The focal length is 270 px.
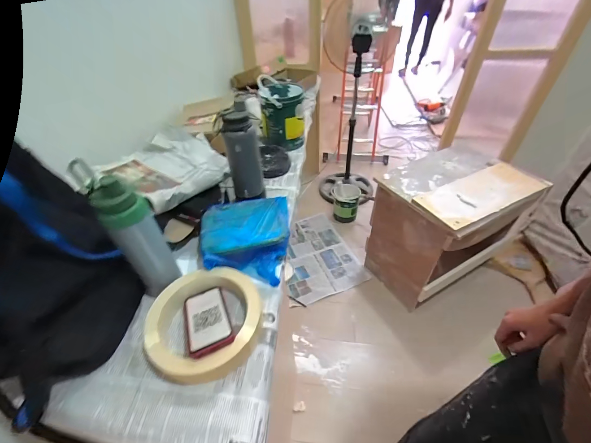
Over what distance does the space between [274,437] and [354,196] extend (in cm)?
138.8

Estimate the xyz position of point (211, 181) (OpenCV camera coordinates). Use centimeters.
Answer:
(-23.1, -10.9, 75.3)

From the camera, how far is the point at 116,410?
0.453m

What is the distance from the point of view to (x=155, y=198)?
60.0 centimetres

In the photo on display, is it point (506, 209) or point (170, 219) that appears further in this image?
point (506, 209)

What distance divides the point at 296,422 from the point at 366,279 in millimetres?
805

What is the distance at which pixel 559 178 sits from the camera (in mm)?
1329

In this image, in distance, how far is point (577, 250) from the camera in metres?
1.352

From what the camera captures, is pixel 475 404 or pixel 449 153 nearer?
pixel 475 404

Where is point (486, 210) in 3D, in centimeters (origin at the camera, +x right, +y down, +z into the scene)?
(73.7, -4.4, 105.8)

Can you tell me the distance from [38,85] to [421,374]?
218.7 cm

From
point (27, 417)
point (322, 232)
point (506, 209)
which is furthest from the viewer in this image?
point (322, 232)

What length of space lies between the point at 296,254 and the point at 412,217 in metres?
0.811

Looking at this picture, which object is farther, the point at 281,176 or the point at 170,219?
the point at 281,176

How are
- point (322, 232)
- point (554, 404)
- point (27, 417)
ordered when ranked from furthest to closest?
point (322, 232), point (27, 417), point (554, 404)

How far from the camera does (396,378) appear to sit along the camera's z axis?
4.058 feet

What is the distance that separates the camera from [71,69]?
4.154 feet

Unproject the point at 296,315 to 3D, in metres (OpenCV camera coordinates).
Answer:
(0.004, 0.503, 1.468)

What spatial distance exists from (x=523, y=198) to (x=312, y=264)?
108.0 cm

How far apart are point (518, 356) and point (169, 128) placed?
965 mm

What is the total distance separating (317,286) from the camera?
63.38 inches

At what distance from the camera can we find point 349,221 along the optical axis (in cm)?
202.7

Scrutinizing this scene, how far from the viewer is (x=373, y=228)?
1.423m
